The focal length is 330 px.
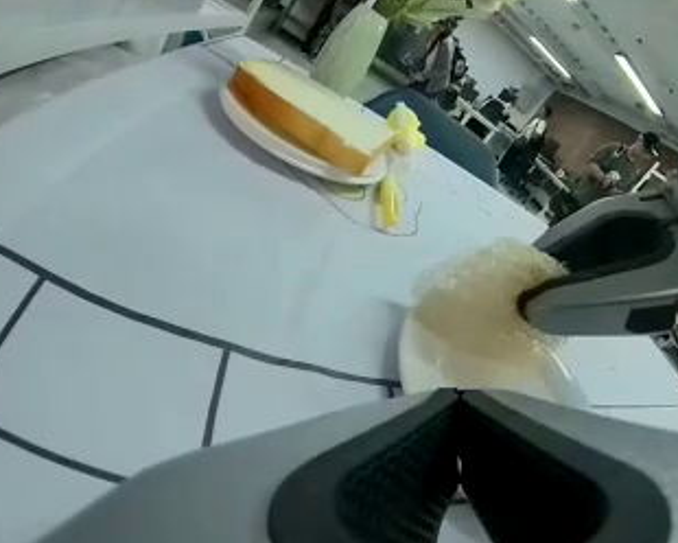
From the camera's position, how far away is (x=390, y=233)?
249mm

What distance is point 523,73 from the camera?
11.853ft

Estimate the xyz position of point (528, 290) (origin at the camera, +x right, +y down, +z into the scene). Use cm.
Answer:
(9.4, 1.2, 14.9)

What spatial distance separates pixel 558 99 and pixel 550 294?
5295 mm

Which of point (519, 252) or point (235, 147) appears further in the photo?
point (235, 147)

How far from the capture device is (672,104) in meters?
2.549

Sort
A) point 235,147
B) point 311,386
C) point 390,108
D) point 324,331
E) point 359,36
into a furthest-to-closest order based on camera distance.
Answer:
point 390,108, point 359,36, point 235,147, point 324,331, point 311,386

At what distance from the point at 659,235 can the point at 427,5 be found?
12.62 inches

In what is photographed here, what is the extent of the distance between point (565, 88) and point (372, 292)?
5.410m

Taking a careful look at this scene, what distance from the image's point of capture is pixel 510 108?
3798mm

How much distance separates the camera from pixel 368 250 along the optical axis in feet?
0.715

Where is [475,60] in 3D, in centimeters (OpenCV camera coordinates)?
(171.3, -293.5, 371.9)

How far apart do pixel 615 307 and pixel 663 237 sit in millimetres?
53

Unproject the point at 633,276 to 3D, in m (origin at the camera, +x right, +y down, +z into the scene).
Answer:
(0.136, 0.007, 0.115)

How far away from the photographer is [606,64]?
2.908m

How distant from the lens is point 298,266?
17.8cm

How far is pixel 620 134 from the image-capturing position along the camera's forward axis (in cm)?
313.4

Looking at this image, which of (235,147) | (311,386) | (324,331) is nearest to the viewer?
(311,386)

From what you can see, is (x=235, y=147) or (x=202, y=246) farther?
(x=235, y=147)

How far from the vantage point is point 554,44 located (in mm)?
3269

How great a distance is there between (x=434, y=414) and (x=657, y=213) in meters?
0.172

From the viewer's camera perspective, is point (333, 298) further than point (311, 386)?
Yes

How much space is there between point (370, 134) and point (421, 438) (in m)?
0.236
